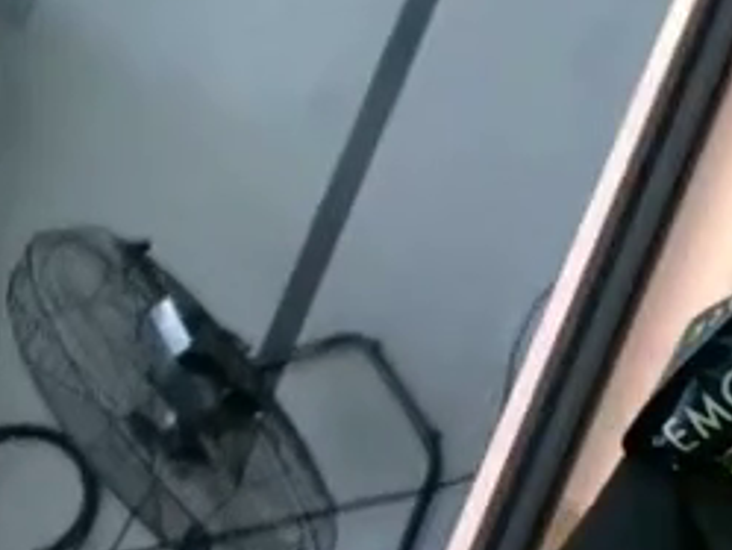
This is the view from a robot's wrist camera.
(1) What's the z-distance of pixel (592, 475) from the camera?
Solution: The depth is 0.36 metres.
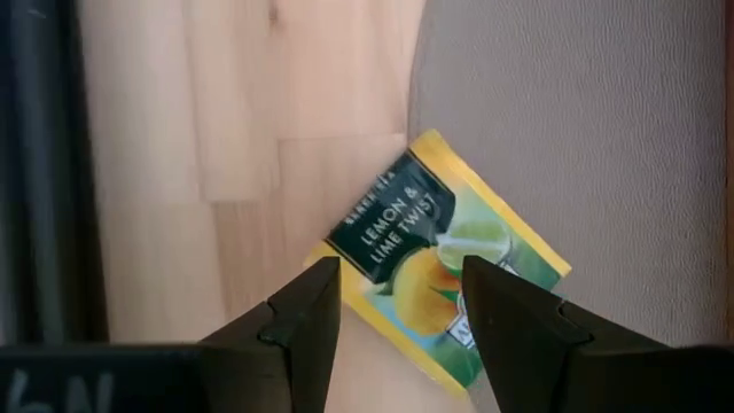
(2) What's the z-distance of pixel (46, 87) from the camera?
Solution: The depth is 0.11 metres.
